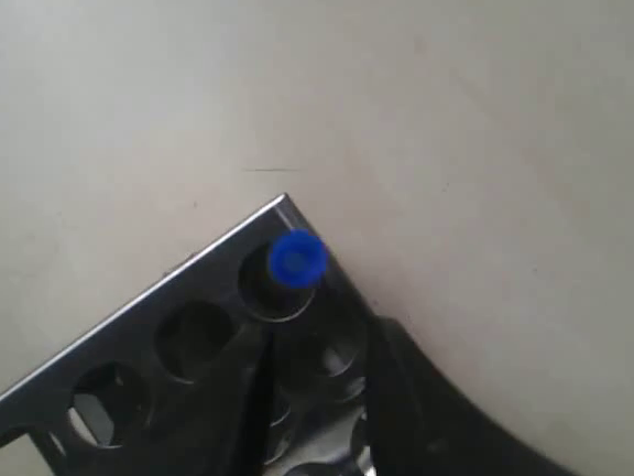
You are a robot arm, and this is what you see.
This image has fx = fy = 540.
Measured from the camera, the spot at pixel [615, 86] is 241 mm away.
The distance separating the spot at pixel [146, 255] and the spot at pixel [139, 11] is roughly 111 mm.
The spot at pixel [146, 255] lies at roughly 235 mm from the camera.
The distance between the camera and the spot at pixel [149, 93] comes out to 242 mm.
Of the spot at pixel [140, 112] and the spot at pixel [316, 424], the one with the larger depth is the spot at pixel [140, 112].
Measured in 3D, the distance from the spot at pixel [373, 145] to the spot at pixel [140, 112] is 105 mm.
